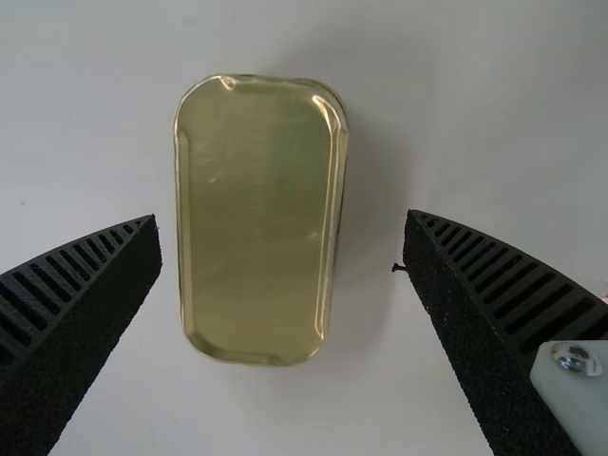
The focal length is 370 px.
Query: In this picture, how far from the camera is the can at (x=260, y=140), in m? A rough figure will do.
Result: 0.11
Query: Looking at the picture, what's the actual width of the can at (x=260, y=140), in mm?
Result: 51
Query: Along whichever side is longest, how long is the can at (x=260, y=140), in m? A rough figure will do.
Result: 0.10
